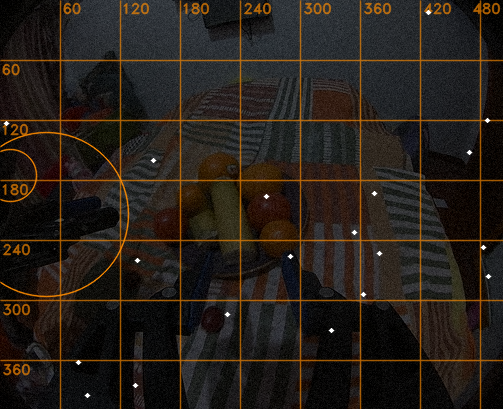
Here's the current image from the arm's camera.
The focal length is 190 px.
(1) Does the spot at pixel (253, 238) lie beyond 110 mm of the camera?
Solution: Yes
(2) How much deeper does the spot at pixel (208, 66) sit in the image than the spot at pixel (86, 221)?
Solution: 917 mm
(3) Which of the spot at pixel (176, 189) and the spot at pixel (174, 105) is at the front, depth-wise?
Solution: The spot at pixel (176, 189)
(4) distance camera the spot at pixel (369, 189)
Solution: 246 mm
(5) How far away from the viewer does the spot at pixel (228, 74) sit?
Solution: 1064 mm
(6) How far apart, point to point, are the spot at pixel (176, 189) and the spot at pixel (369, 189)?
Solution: 316 mm
